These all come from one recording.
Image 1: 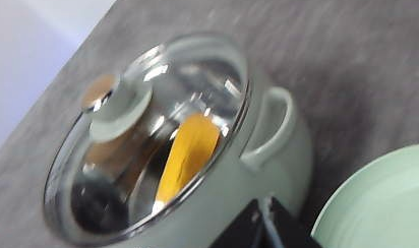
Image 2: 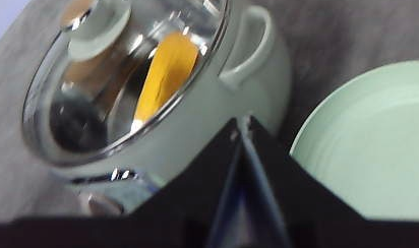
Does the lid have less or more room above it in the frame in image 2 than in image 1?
Less
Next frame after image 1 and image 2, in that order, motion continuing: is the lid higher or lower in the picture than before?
Higher
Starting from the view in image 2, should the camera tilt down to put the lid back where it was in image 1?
No
